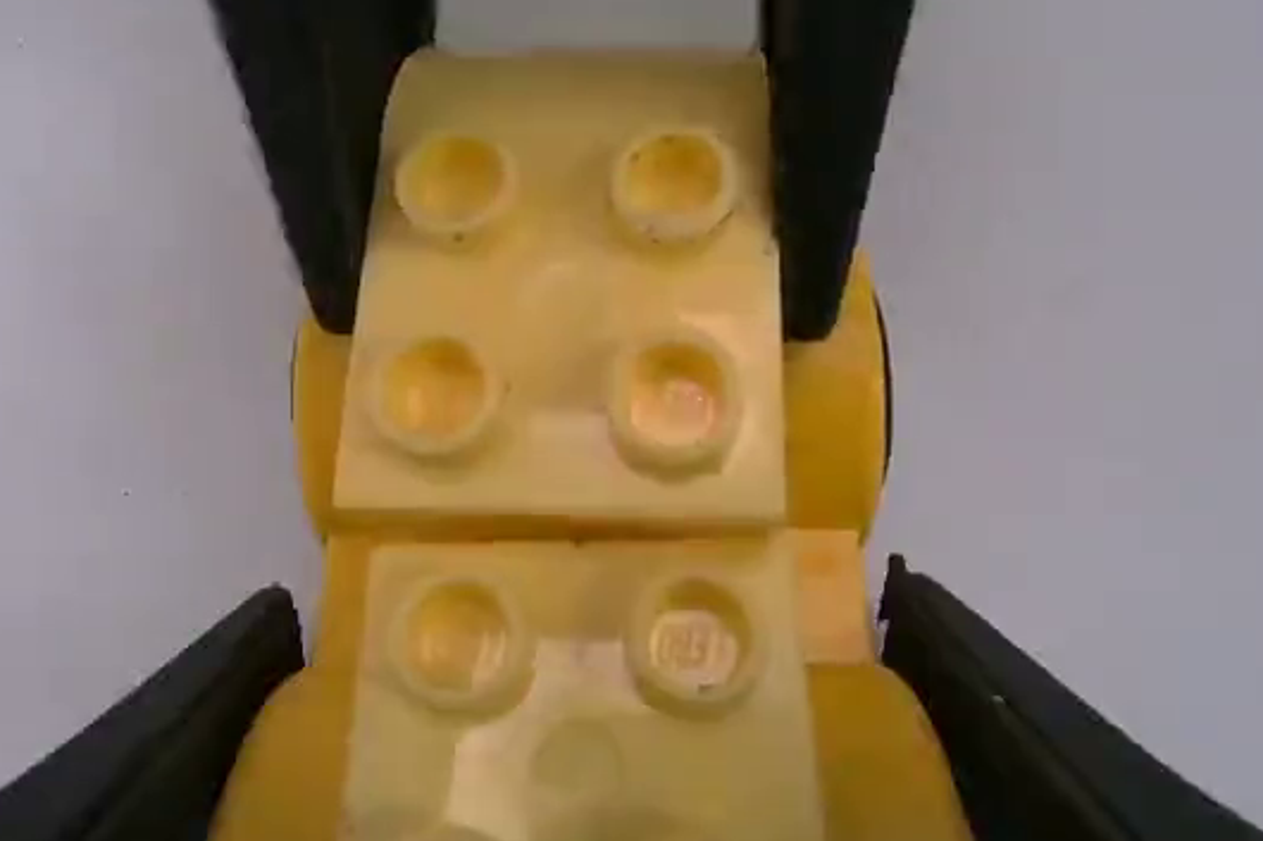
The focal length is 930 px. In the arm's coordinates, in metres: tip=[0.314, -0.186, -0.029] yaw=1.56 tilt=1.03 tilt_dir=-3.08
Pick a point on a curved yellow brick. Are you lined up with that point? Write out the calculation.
Curved yellow brick: pixel (558, 289)
Spot straight below the gripper: (594, 632)
Gap right in the image ≈ 0.002 m
Gap up in the image ≈ 0.017 m
Image right, in the arm's axes = (cos(yaw), sin(yaw)) = (cos(1.56), sin(1.56)) = (0.011, 1.000)
Image up, in the arm's axes = (-sin(yaw), cos(yaw)) = (-1.000, 0.011)
Move = gap right × image right + gap up × image up = 0.002 × (0.011, 1.000) + 0.017 × (-1.000, 0.011) = (-0.017, 0.002) m
Target = tip + move = (0.314, -0.186) + (-0.017, 0.002) = (0.297, -0.184) m
Length of the move = √((-0.017)² + 0.002²) = 0.017 m
Lined up (within 0.02 m)? 0.017 < 0.02, so yes
